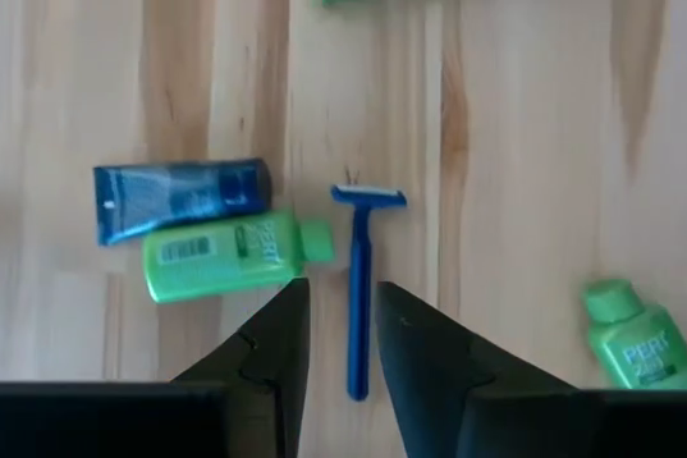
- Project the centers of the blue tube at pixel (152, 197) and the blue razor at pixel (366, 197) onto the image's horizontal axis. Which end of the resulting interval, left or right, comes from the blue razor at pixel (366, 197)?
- right
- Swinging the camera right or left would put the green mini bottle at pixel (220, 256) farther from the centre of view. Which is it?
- right
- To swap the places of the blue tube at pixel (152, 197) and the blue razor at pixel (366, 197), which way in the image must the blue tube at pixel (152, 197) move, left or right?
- right
